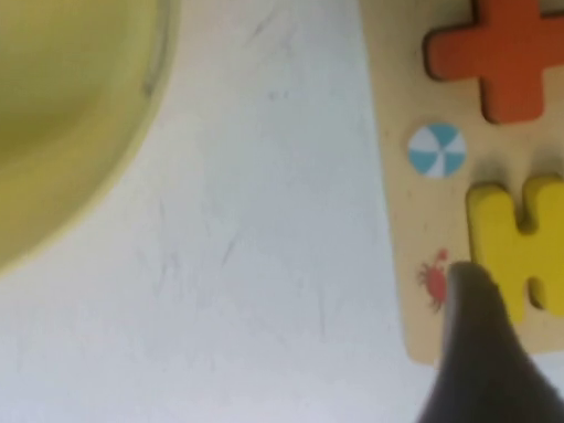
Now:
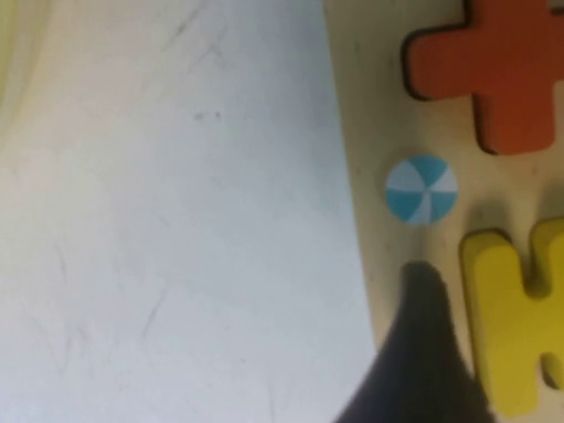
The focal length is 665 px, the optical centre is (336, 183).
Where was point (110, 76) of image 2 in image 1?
[204, 61]
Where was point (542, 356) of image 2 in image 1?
[529, 280]
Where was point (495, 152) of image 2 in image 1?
[495, 122]
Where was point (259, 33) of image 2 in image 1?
[316, 29]
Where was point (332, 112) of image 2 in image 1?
[371, 90]
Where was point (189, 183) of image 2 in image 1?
[261, 144]
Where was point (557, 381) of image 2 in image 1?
[541, 302]
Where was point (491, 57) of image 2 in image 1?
[493, 50]
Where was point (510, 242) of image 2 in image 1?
[507, 192]
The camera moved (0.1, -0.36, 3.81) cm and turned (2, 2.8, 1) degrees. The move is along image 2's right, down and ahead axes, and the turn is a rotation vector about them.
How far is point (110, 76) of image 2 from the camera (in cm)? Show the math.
Match in image 1: (204, 61)
Lens distortion: small
With the camera's turn undone = (204, 61) rotated by (-2, -2.8, -1) degrees = (169, 86)
Shift in x = 169 − 110 = 59 px
Pixels from centre = 169 − 336 = -167 px
Depth = (focal length × move right − pixels from centre × move ahead) / shift = (665 × 0.1 − (-167) × 3.81) / 59 = (66.5 − (-636.27)) / 59 = 702.77 / 59 = 11.9 cm
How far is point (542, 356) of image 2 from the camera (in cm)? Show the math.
Match in image 1: (529, 280)
Lens distortion: small
With the camera's turn undone = (529, 280) rotated by (-2, -2.8, -1) degrees = (497, 299)
Shift in y = 299 − 356 = -57 px
Pixels from centre = 299 − 183 = 116 px
Depth = (focal length × move down − pixels from centre × move ahead) / shift = (665 × (-0.36) − 116 × 3.81) / (-57) = (-239.4 − 441.96) / (-57) = -681.36 / (-57) = 12.0 cm
